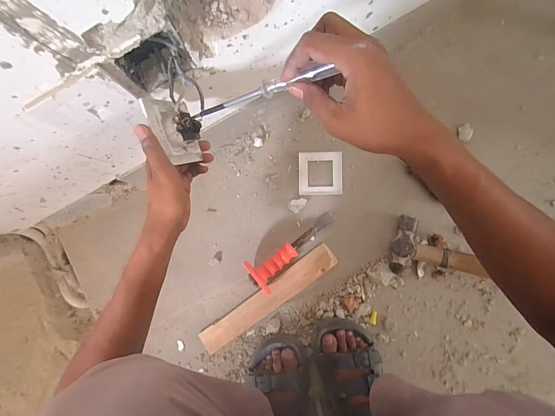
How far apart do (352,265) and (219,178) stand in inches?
12.87

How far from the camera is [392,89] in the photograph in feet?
0.713

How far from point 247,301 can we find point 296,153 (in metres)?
0.318

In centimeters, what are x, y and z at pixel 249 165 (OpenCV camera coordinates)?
(-5.8, -8.9, 59.4)

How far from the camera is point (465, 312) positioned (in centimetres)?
53.7

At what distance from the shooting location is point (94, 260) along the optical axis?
24.75 inches

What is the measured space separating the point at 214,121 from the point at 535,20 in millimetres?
648

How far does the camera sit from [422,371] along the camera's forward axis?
54.0 cm

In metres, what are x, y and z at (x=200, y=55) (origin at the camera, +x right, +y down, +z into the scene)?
(-0.092, -0.181, 0.338)

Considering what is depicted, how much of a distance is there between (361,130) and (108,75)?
26.0 centimetres

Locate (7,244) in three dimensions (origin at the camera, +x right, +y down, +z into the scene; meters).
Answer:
(-0.551, 0.074, 0.580)

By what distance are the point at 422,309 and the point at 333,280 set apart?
175 mm

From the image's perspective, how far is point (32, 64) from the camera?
0.815ft

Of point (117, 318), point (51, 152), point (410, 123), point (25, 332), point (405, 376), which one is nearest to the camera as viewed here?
point (410, 123)

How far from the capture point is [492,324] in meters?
0.530

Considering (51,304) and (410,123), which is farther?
(51,304)

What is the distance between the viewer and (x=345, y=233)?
57.2 cm

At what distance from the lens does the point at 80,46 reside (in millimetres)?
253

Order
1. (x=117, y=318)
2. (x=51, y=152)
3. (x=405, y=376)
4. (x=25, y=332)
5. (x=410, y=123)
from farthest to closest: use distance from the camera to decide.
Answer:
1. (x=25, y=332)
2. (x=405, y=376)
3. (x=51, y=152)
4. (x=117, y=318)
5. (x=410, y=123)

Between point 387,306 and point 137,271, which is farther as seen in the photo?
point 387,306

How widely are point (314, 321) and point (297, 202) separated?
0.765ft

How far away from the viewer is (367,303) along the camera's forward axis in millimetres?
551
